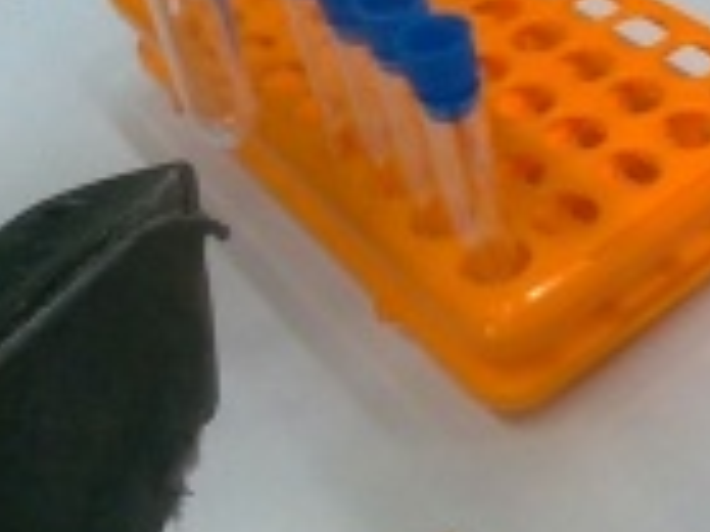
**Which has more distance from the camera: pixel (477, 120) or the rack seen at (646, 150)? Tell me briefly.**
That would be the rack seen at (646, 150).

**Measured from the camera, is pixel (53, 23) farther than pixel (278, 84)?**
yes

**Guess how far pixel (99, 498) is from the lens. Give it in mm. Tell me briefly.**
Its depth is about 81 millimeters.

